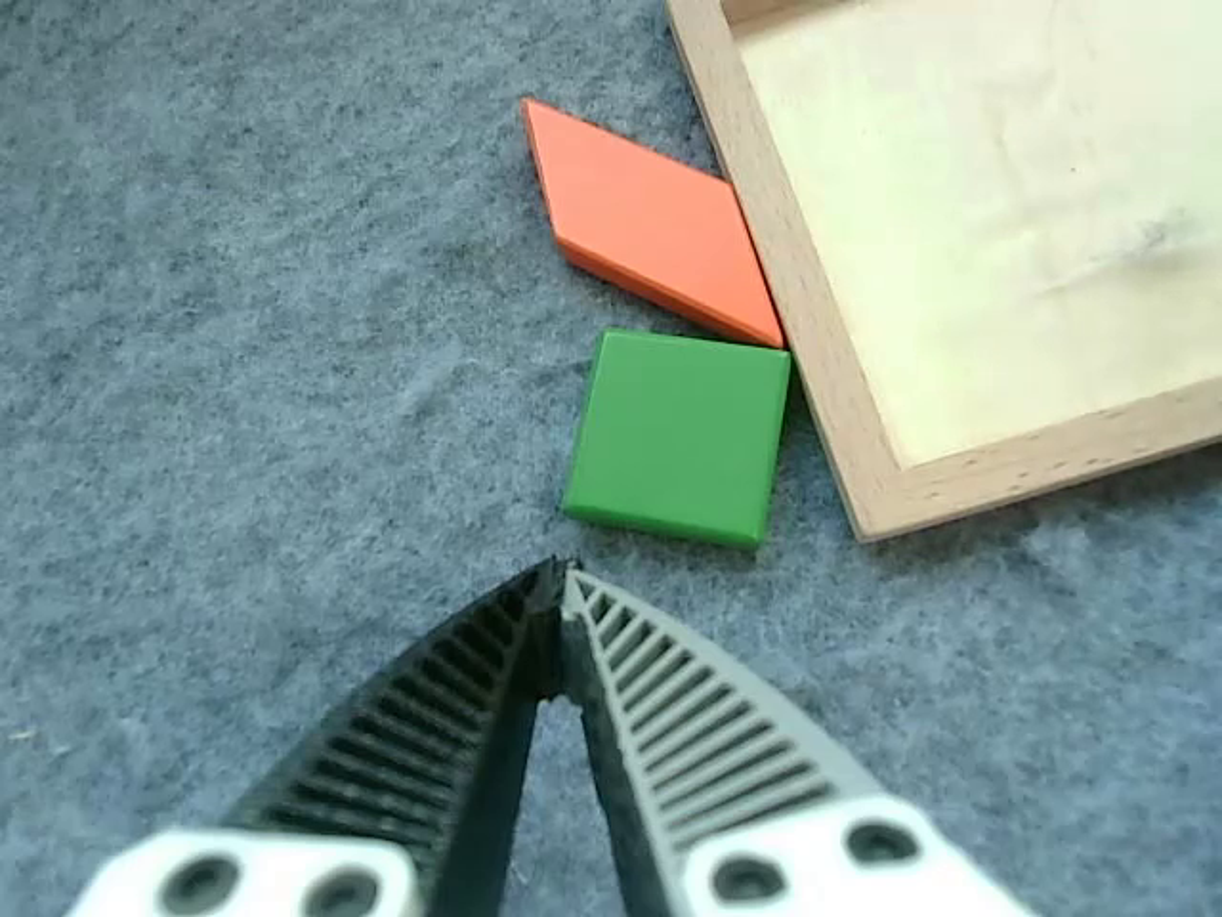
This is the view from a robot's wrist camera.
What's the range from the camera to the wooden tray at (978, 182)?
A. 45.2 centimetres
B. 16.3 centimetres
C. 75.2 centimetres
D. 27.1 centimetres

B

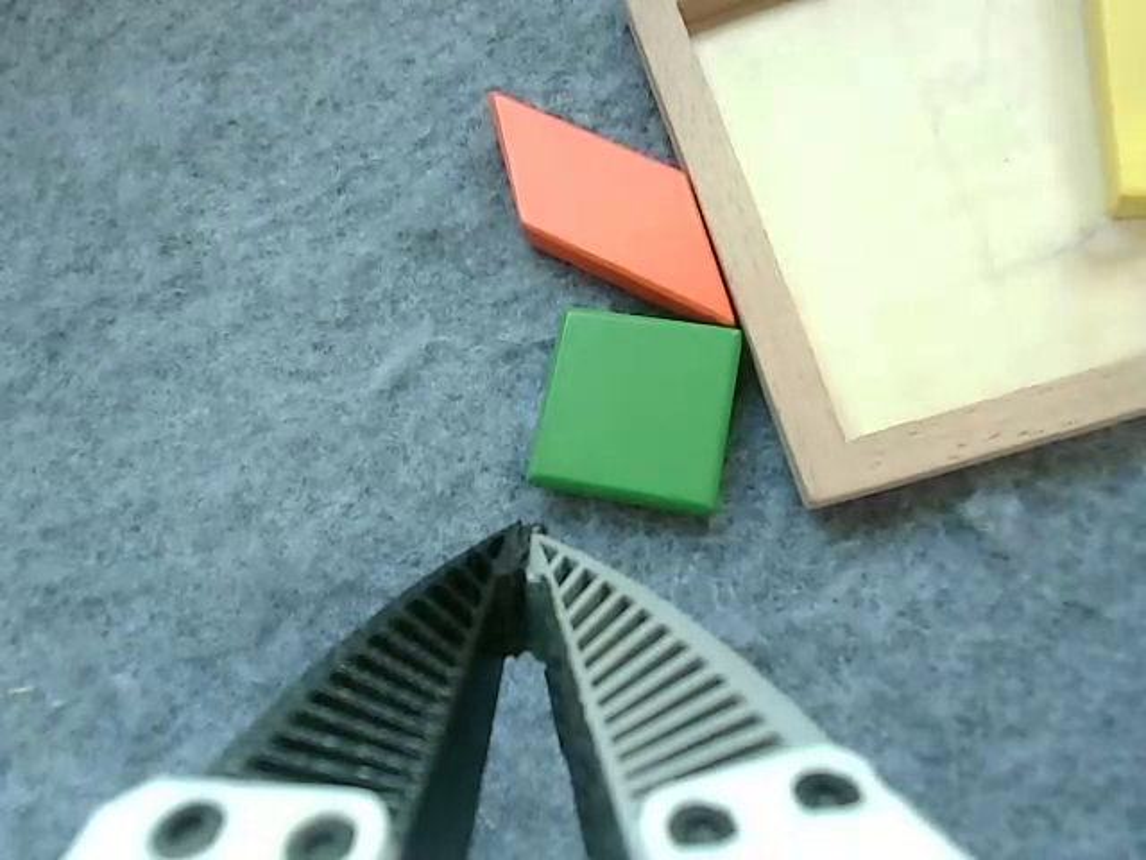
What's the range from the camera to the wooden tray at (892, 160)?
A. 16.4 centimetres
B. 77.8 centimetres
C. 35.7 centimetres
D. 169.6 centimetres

A

